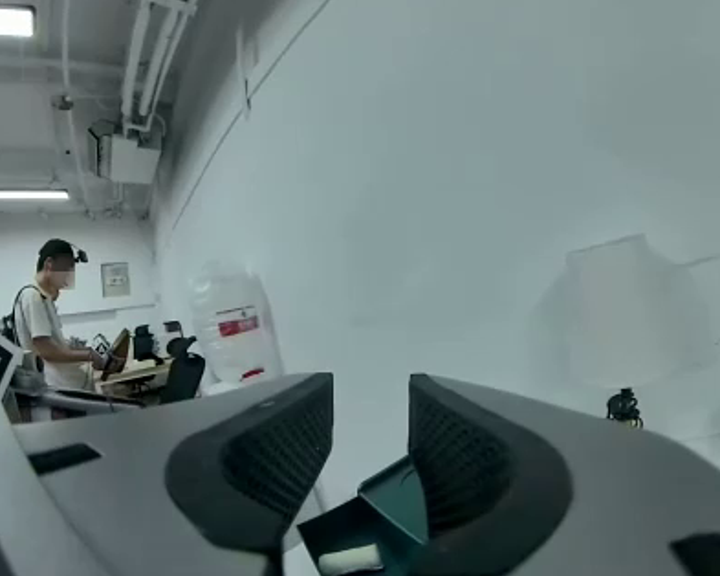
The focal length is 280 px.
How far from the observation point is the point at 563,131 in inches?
14.33

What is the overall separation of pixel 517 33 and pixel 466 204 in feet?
1.25

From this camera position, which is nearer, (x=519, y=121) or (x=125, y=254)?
(x=519, y=121)

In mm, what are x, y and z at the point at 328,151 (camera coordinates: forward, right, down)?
(809, -104, -432)

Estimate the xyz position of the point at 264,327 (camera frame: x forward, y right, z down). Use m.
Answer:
(1.239, -0.429, 0.184)

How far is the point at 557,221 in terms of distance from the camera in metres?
0.41

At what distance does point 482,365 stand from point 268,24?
5.948 ft

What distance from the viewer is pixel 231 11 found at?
4.570 ft

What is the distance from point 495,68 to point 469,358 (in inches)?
24.31

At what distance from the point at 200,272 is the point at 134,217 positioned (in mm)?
5482

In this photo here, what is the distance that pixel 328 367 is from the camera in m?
0.96

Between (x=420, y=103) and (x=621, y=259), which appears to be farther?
(x=420, y=103)

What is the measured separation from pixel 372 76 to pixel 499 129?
1.381 feet

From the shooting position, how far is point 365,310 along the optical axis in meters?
0.79

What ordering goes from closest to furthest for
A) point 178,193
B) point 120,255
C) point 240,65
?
point 240,65
point 178,193
point 120,255

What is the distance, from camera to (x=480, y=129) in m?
0.47

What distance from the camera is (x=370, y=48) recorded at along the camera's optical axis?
2.033ft

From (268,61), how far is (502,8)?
1.14 m

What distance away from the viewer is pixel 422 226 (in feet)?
2.01

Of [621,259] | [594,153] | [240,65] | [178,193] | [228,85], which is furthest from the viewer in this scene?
[178,193]

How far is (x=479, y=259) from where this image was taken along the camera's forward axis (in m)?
0.53

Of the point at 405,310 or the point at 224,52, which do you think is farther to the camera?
the point at 224,52

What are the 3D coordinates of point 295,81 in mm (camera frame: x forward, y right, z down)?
(894, -268, -802)
